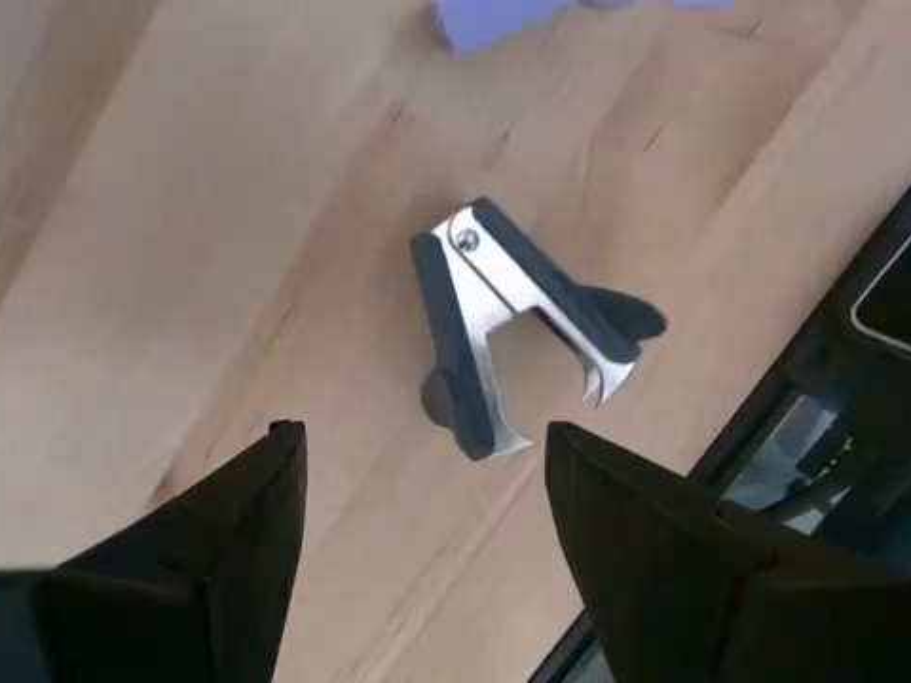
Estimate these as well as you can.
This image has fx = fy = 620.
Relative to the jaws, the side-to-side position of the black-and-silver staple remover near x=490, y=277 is 15 mm right.
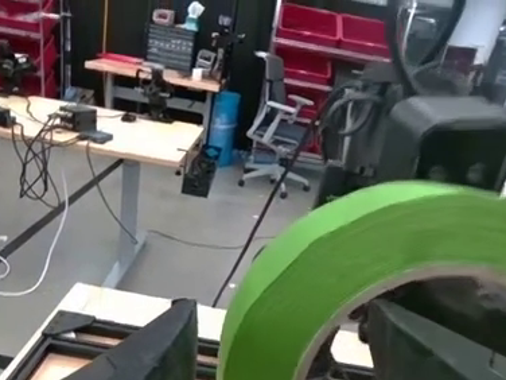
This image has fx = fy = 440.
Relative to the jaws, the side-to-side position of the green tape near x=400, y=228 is 27 mm right.
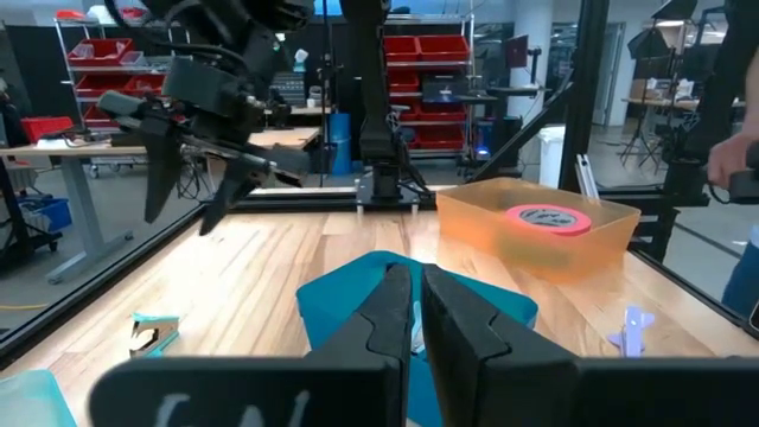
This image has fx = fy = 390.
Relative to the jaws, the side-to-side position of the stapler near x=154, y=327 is 246 mm left.
